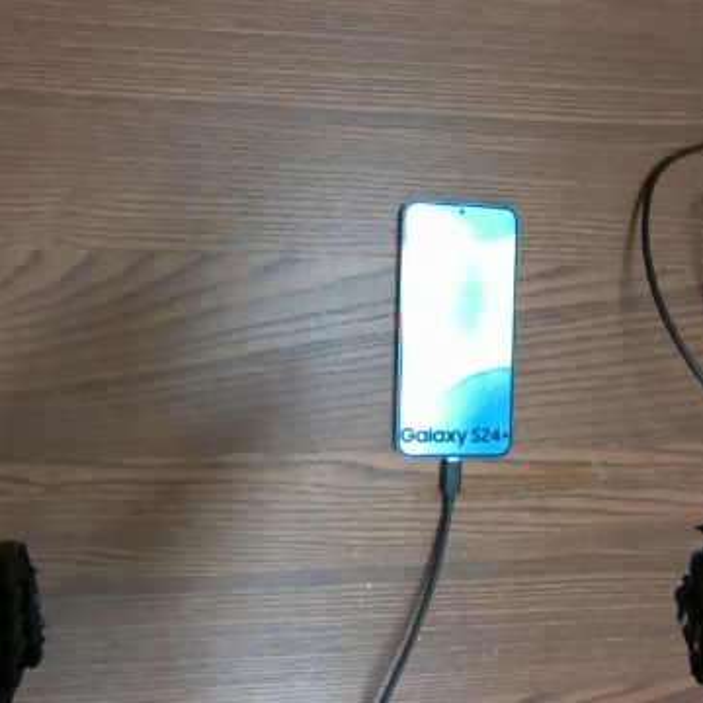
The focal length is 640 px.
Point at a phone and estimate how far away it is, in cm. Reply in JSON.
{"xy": [461, 237], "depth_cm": 39.4}
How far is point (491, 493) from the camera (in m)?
0.41
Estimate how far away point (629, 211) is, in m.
0.42
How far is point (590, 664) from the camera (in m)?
0.42
